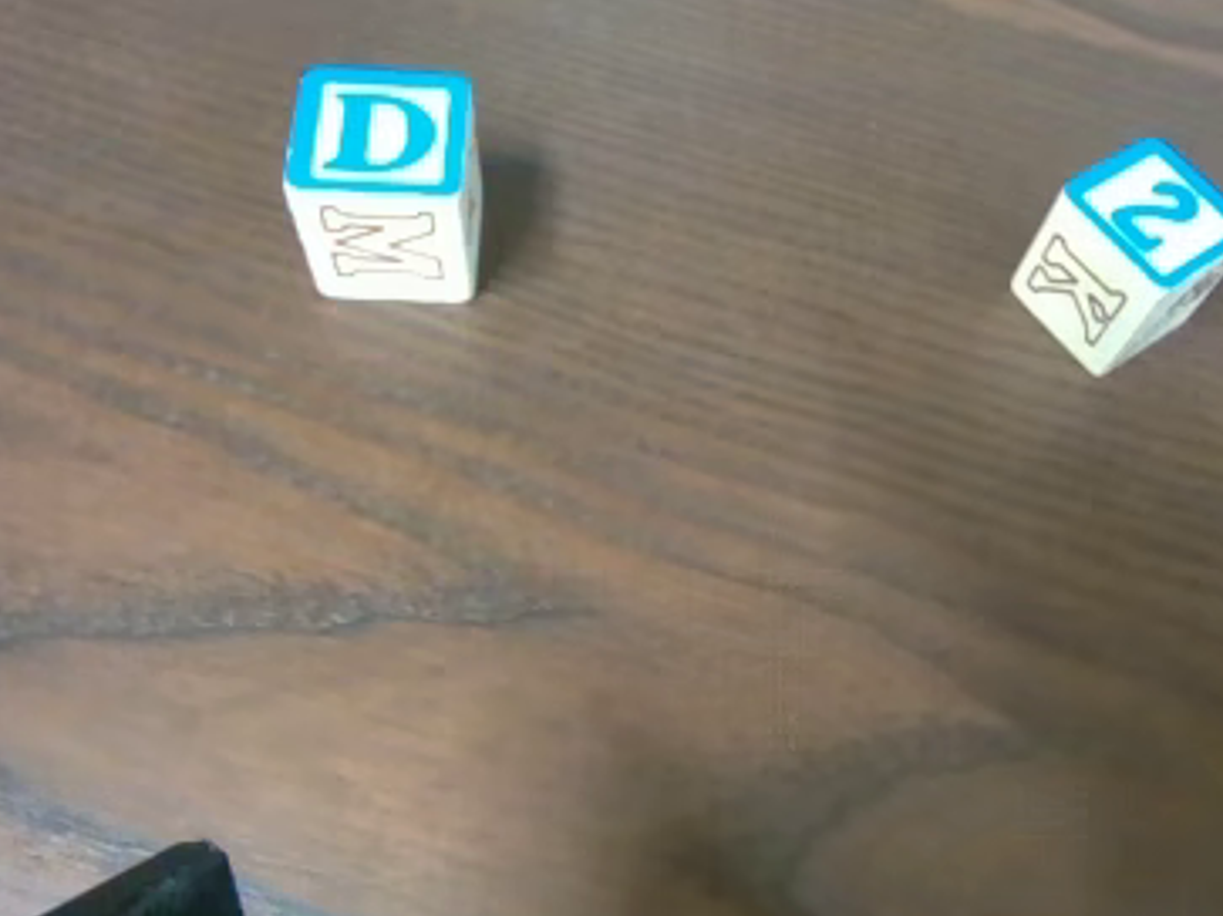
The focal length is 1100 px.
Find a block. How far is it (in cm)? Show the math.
Pixel: (1140, 244)
Edge pixels: (1051, 328), (1203, 176)
Span in the image = sqrt((1203 - 1051)**2 + (328 - 176)**2) = 215 px
Real span ~ 4.0 cm
Distance from the camera = focal length * real span / span in the image = 1100 * 4.0 / 215 = 20.5 cm
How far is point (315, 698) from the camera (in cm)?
17.7
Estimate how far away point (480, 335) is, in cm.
21.1
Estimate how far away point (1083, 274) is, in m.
0.21
